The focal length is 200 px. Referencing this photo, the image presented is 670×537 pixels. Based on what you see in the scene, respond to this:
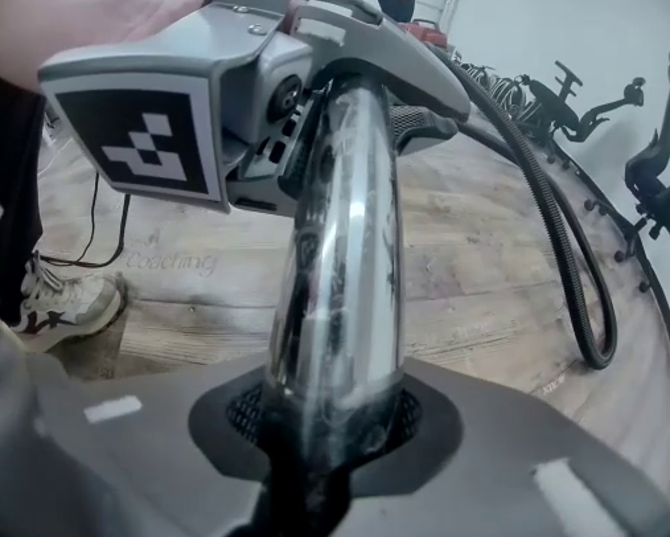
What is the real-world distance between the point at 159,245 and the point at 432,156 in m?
0.772

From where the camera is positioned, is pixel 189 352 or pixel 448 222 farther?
pixel 448 222

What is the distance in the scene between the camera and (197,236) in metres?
0.324

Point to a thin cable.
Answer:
(102, 266)

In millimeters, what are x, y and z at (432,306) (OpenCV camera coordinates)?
(155, 61, 302)

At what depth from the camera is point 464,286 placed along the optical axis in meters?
0.325

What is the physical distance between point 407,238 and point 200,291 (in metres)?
0.372

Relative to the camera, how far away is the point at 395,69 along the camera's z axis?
0.276ft

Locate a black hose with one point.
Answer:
(558, 228)

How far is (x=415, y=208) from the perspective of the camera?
41.6 centimetres

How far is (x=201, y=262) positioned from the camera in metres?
0.300

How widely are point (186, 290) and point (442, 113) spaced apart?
1.241 ft

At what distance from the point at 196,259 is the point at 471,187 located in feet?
2.299

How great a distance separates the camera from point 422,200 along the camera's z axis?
433 mm

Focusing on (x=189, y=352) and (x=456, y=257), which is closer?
(x=189, y=352)

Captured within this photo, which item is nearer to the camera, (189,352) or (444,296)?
(189,352)

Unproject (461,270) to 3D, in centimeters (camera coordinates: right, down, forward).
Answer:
(23.8, 0.7, 34.3)

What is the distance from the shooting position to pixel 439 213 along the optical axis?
416mm

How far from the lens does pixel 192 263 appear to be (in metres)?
0.297
